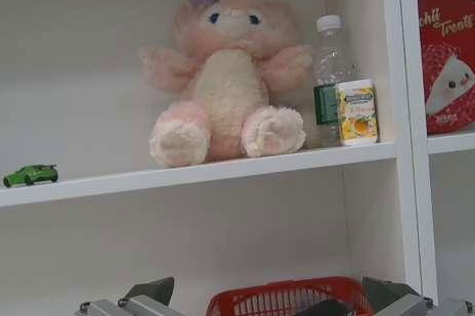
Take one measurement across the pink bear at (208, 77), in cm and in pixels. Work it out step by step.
Physical size: about 22.4 cm
Edge pixels: (150, 82), (309, 70)
Apparent size = sqrt((309 - 150)^2 + (82 - 70)^2) = 159 px
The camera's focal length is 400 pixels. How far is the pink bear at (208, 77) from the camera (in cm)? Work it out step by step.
Distance = focal length * physical size / apparent size = 400 * 22.4 / 159 = 56.4 cm
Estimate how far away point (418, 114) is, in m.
0.46
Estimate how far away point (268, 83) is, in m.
0.58
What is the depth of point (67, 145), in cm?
67.6
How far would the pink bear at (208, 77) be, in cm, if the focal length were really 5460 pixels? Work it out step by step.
Distance = focal length * physical size / apparent size = 5460 * 22.4 / 159 = 769.2 cm
